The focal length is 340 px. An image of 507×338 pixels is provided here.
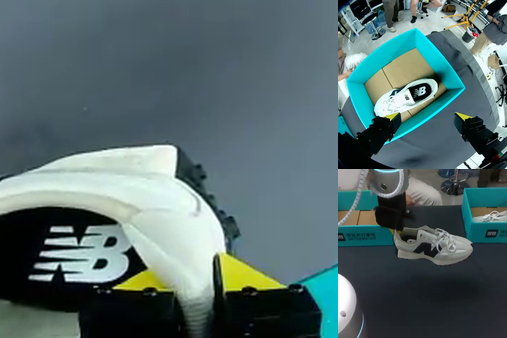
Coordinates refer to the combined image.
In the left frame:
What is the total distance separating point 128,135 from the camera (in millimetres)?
390

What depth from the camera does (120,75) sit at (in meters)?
0.38

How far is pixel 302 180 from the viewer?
1.286 feet

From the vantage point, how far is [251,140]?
38.6 cm

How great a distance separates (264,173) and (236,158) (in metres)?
0.04

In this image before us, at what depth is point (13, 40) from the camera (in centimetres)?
37.6

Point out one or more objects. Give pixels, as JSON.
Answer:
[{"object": "sneaker", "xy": [40, 256]}]

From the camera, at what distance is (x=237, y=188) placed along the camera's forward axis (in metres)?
0.40

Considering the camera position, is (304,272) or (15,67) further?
(304,272)

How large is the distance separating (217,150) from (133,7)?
0.20 m

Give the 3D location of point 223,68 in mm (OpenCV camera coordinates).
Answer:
(63, -117, 374)

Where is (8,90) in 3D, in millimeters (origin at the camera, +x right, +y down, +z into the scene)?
(-209, -94, 387)

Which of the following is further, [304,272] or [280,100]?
[304,272]

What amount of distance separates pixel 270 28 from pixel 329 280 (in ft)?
1.09

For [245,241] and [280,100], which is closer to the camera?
[280,100]

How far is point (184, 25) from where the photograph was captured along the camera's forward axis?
1.205 ft

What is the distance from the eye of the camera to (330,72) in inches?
14.52

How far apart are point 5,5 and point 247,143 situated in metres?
0.36
